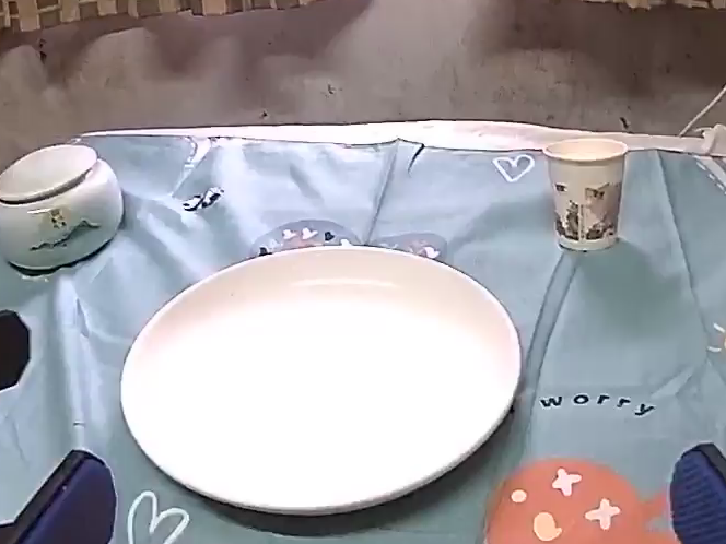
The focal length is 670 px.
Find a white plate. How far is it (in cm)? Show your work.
Location: (303, 379)
Edges: (121, 398), (521, 362)
Span in the image = √((521 − 121)² + (398 − 362)²) = 402 px
Physical span ≈ 25.0 cm
Depth = focal length × physical span / span in the image = 670 × 25.0 / 402 = 41.7 cm
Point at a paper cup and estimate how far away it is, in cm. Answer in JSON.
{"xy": [588, 162], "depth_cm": 51.2}
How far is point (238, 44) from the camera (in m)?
1.212
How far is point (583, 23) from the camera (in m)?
1.106
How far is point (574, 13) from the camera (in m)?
1.098
